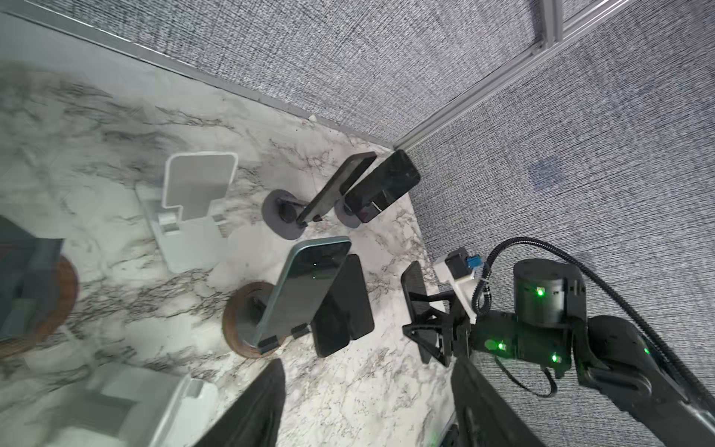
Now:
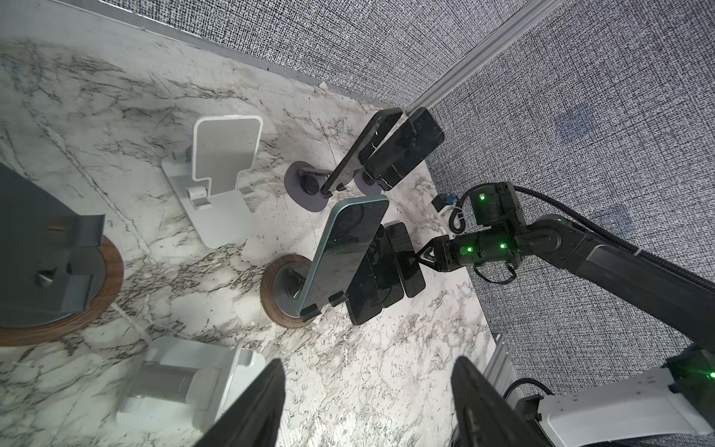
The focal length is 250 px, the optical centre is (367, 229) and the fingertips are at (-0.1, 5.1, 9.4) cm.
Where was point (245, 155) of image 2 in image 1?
[218, 186]
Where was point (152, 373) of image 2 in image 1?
[89, 403]
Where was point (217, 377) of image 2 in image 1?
[157, 411]
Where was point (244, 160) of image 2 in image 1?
[217, 191]
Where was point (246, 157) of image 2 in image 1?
[219, 188]
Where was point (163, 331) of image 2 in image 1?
[112, 357]
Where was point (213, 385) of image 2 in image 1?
[150, 420]
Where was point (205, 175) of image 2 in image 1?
[176, 203]
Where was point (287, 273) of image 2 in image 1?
[252, 301]
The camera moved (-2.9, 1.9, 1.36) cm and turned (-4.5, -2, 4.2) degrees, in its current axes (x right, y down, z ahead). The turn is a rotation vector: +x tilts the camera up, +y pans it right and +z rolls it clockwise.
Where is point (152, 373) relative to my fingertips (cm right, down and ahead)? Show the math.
In image 1: (89, 403)
Lens distortion: small
With the camera's turn undone = (89, 403) rotated by (4.5, 2, -4.2) degrees = (132, 387)
Parallax in x = 132 − 152 = -20 px
Pixels from centre = 132 − 367 = -235 px
Depth = (focal length × move right − pixels from centre × move ahead) ÷ parallax = (250 × (-2.9) − (-235) × 1.36) ÷ (-20) = (-725 − (-319.6)) ÷ (-20) = -405.4 ÷ (-20) = 20.3 cm
Right of the camera ≈ -17.6 cm
Down from the camera ≈ 11.0 cm
From the fingertips = (right, down, depth) − fingertips = (-17.6, 11.0, 20.3) − (-0.1, 5.1, 9.4) = (-17.5, 5.9, 10.9) cm
Between the fingers? no
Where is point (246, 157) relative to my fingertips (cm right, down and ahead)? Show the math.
In image 1: (219, 188)
Lens distortion: small, but non-square pixels can throw off triangulation
Estimated depth ≈ 27.2 cm
Right of the camera ≈ -13.2 cm
Down from the camera ≈ -7.3 cm
From the fingertips = (right, down, depth) − fingertips = (-13.2, -7.3, 27.2) − (-0.1, 5.1, 9.4) = (-13.1, -12.4, 17.8) cm
Between the fingers? no
